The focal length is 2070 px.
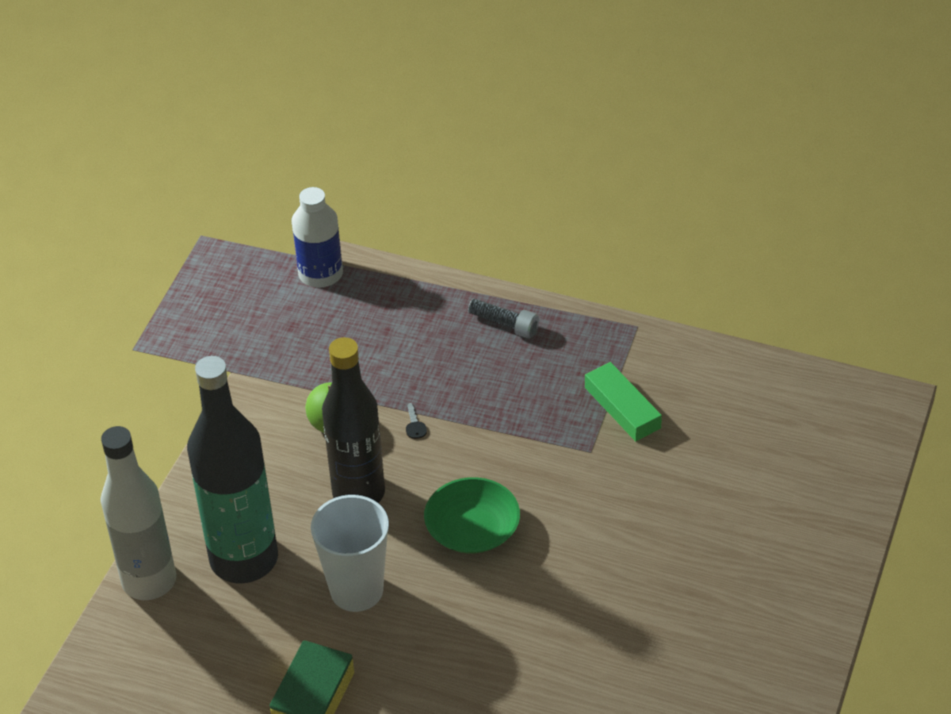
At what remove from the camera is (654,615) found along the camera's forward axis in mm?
2189

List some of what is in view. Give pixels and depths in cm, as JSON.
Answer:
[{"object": "bottle", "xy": [317, 240], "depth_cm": 248.6}]

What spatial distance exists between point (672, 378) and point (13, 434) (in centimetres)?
162.3

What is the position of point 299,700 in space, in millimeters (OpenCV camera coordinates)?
(-177, 347, 2088)

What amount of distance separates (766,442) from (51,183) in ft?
7.106

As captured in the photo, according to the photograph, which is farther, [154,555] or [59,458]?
[59,458]

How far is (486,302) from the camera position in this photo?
248.6 cm

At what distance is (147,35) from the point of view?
443.7cm

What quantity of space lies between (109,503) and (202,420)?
0.448 feet

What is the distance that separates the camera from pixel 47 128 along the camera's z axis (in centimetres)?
423.3

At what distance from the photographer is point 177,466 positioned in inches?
92.51

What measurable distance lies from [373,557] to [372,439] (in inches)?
5.95

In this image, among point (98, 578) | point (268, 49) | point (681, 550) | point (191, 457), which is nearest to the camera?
point (191, 457)

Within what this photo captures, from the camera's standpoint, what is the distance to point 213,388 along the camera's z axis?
2.042m

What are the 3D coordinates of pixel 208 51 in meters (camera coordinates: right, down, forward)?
(-0.569, -0.650, 4.394)

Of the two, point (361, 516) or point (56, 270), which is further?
point (56, 270)

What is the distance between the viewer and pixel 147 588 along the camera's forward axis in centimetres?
220.6

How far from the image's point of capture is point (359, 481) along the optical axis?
2.262 metres
